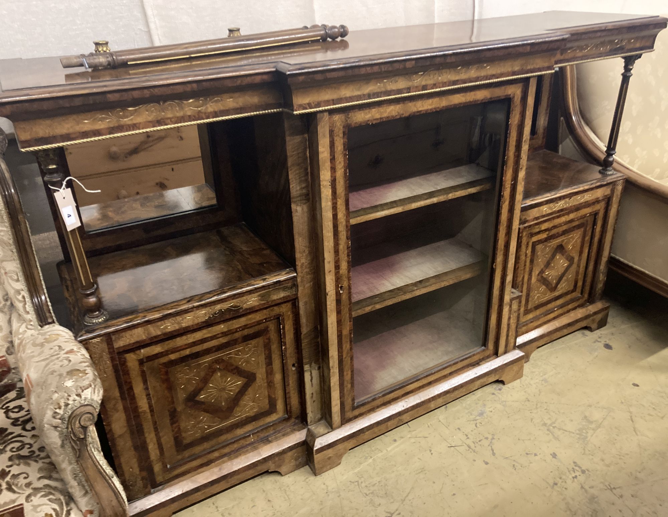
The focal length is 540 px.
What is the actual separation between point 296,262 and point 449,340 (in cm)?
59

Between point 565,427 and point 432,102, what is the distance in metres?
0.94

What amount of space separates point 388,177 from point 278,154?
1.12 feet

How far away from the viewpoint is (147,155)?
1144 millimetres

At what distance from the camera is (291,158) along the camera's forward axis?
1.01 m

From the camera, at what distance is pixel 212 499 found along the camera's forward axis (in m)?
1.27

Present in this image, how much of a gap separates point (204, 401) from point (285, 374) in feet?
0.61

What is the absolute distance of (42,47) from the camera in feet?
3.77

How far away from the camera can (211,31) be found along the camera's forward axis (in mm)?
1295

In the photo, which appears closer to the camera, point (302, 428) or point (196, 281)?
point (196, 281)

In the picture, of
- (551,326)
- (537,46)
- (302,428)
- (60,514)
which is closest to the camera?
(60,514)

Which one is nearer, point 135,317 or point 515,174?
point 135,317

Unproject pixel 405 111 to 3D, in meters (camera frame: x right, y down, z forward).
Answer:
(0.14, -0.29, 1.05)

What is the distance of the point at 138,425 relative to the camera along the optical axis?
1086 mm

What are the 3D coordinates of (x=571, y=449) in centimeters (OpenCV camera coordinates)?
(61, 49, 136)

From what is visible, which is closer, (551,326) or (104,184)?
(104,184)

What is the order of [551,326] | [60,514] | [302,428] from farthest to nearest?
1. [551,326]
2. [302,428]
3. [60,514]

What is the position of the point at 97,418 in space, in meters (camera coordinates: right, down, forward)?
(-0.42, 0.29, 0.95)

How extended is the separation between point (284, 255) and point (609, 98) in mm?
1274

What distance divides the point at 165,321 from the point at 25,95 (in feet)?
1.49

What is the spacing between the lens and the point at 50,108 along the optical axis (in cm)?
78

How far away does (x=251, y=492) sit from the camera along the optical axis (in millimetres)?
1282

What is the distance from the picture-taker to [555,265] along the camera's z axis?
1.58 metres
